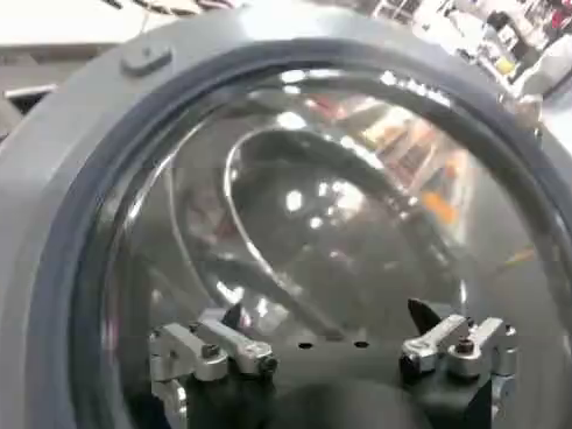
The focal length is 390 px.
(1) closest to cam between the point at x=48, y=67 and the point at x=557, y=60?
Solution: The point at x=48, y=67
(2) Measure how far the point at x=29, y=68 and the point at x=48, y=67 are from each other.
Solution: Approximately 0.02 metres
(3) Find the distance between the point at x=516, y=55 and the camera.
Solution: Approximately 3.66 metres
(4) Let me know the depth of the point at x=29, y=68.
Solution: Approximately 0.45 metres
